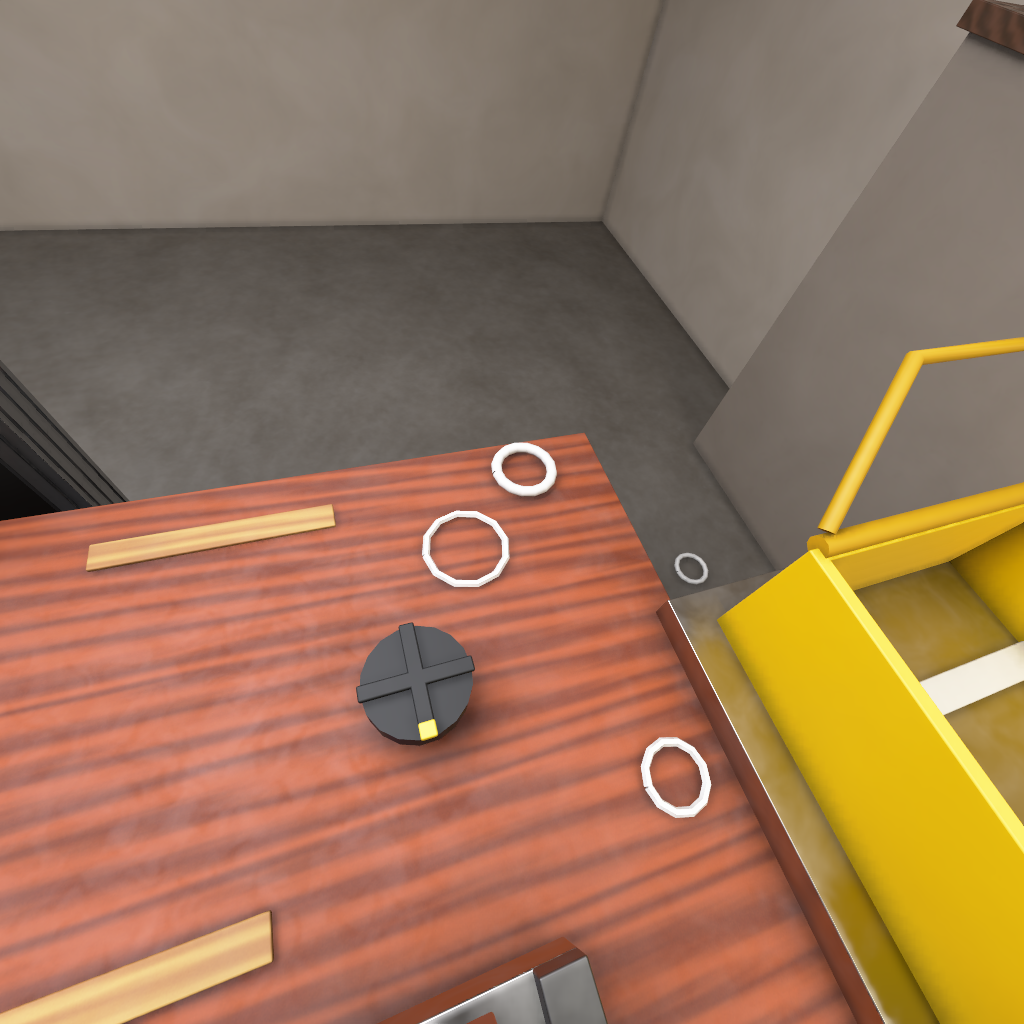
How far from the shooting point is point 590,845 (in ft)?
1.594

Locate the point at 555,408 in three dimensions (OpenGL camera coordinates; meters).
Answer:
(0.174, 0.413, -1.922)

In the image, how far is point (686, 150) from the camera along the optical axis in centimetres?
213.1

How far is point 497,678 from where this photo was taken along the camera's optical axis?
564 mm

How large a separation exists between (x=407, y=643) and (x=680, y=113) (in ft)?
8.663

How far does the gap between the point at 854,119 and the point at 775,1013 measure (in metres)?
2.110

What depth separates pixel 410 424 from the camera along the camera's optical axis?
5.806 ft

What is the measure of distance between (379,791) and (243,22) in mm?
2601

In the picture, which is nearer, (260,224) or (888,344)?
(888,344)

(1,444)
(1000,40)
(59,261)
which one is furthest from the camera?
(59,261)

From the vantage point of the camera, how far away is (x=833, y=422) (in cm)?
134.1

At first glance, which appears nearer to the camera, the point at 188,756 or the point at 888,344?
the point at 188,756

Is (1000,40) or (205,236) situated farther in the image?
(205,236)

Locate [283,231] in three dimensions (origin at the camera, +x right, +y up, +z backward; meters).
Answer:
(-1.111, 1.364, -2.339)

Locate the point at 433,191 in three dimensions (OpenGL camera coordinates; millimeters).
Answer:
(-398, 1626, -2441)

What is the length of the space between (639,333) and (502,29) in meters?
1.364

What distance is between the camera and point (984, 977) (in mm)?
374

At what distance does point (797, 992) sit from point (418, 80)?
2.888 metres

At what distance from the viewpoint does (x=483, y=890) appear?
454 mm

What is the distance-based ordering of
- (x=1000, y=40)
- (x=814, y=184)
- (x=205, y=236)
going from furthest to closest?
(x=205, y=236)
(x=814, y=184)
(x=1000, y=40)

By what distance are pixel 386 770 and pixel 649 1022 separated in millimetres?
317

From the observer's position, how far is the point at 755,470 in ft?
5.375

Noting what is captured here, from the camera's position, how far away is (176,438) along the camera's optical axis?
159.4 centimetres
